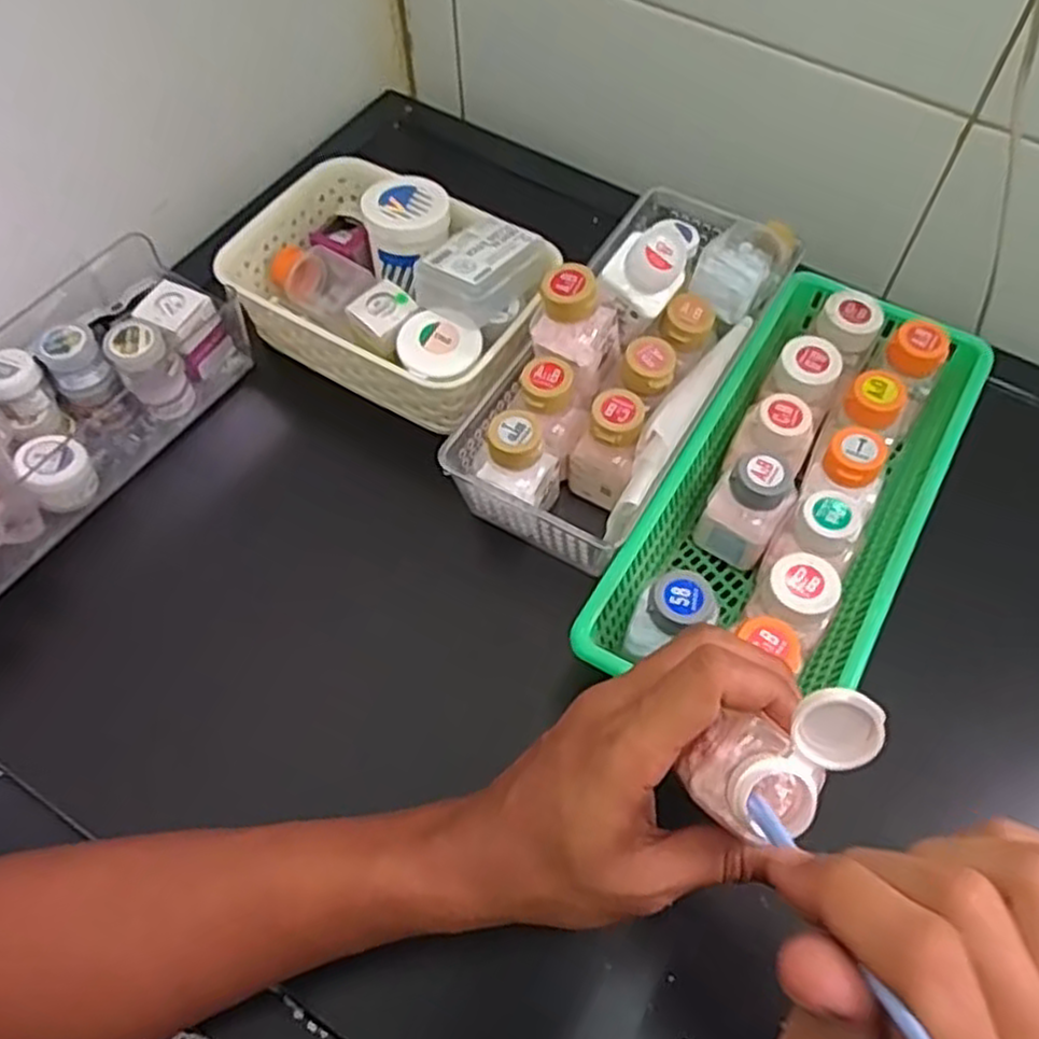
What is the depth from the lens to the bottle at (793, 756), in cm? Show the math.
Edges: (854, 690), (723, 828)
Physical span across the view ≈ 6.6 cm
Apparent span = √((854 − 723)² + (828 − 690)²) = 190 px
Focal length ≈ 790 px
Depth = focal length × physical span / apparent span = 790 × 6.6 / 190 = 27.4 cm
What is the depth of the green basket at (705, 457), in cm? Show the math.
Edges: (783, 289), (626, 668)
Physical span across the view ≈ 23.0 cm
Apparent span = √((783 − 626)² + (668 − 289)²) = 410 px
Depth = focal length × physical span / apparent span = 790 × 23.0 / 410 = 44.3 cm
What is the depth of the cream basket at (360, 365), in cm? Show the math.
Edges: (268, 203), (486, 394)
Physical span across the view ≈ 18.8 cm
Apparent span = √((486 − 268)² + (394 − 203)²) = 290 px
Depth = focal length × physical span / apparent span = 790 × 18.8 / 290 = 51.2 cm
